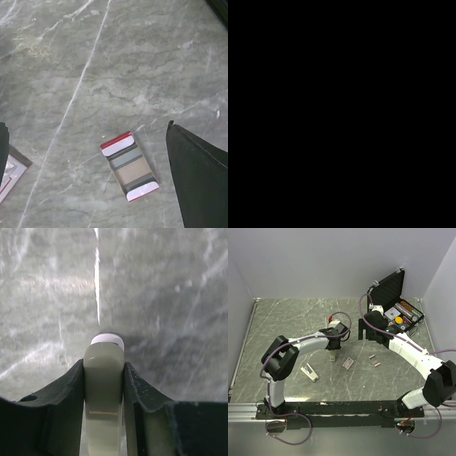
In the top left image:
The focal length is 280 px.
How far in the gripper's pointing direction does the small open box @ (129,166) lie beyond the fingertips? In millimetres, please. The approach-axis offset between the TCP and the small open box @ (129,166) is 55mm.
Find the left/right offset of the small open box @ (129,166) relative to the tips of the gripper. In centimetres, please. The side-to-side move that centers the gripper on the small open box @ (129,166) is 4.1cm right.
